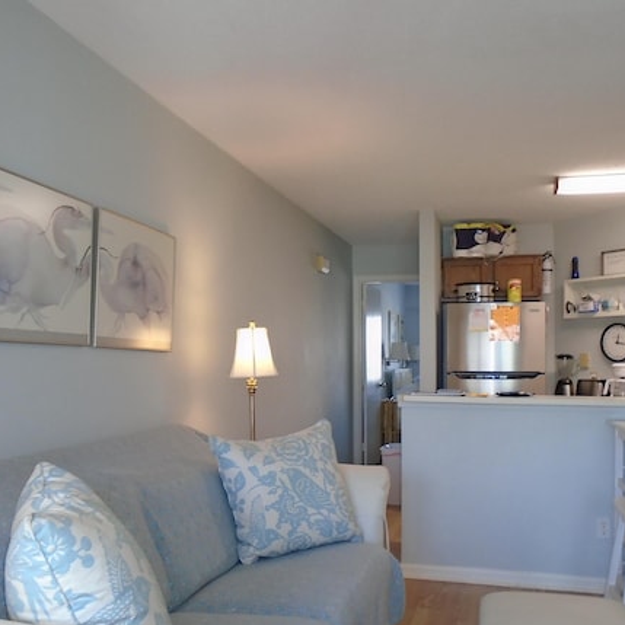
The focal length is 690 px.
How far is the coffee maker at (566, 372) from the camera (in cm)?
578.9
